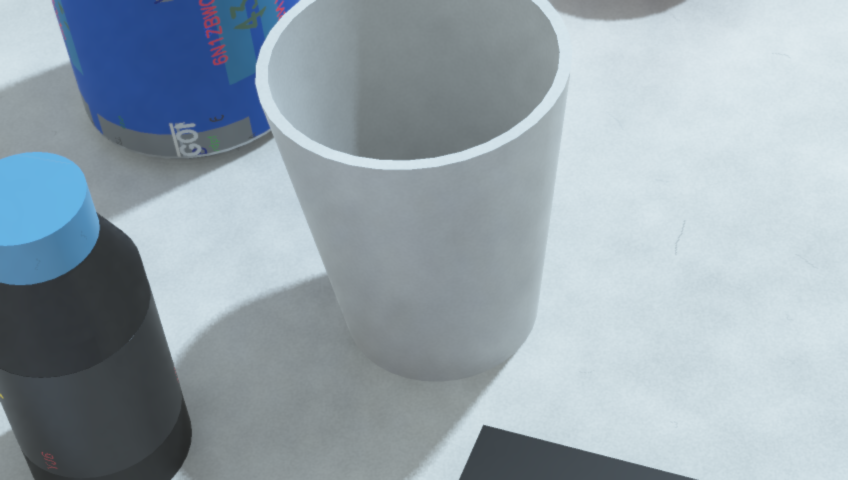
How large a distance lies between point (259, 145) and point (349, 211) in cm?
13.2

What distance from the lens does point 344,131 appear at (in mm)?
453

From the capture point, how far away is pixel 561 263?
1.581 ft

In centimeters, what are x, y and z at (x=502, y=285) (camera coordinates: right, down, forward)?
(2.0, 1.2, 43.0)

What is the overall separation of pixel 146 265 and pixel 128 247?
92 millimetres

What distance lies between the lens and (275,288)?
485 mm

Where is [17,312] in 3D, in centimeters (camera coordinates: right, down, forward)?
(-9.3, 1.7, 38.6)

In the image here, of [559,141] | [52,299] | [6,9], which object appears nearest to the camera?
[52,299]

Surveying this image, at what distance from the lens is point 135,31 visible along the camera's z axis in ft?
1.59

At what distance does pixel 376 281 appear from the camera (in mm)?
423

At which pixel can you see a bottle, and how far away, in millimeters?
(81, 335), 390 millimeters

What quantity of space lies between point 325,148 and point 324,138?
58 millimetres

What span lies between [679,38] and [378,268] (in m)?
0.17

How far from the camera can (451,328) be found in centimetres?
43.6

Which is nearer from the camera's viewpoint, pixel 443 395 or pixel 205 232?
pixel 443 395

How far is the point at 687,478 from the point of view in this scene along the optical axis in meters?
0.42

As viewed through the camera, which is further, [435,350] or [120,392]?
[435,350]

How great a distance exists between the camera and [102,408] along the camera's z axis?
1.339 ft
